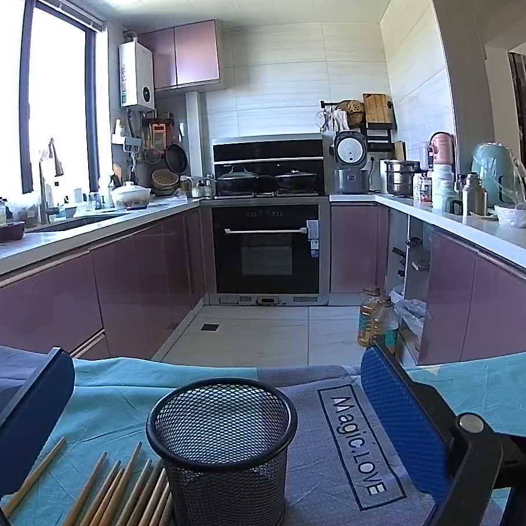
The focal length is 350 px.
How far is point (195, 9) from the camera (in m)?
2.274
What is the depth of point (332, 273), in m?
2.431
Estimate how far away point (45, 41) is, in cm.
177.4
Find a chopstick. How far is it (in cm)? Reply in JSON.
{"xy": [67, 525], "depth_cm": 18.8}
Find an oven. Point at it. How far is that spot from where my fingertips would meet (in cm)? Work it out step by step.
Where the fingertips would meet: at (219, 350), depth ≈ 12.9 cm
Oven: at (269, 260), depth ≈ 252.7 cm
Forward = object depth − fingertip depth = 252.7 − 12.9 = 239.8 cm
Right of the fingertips ≈ 37.9 cm
Down from the fingertips ≈ 1.9 cm
Distance = √(forward² + right² + down²) = √(239.8² + 37.9² + 1.9²) = 242.8 cm
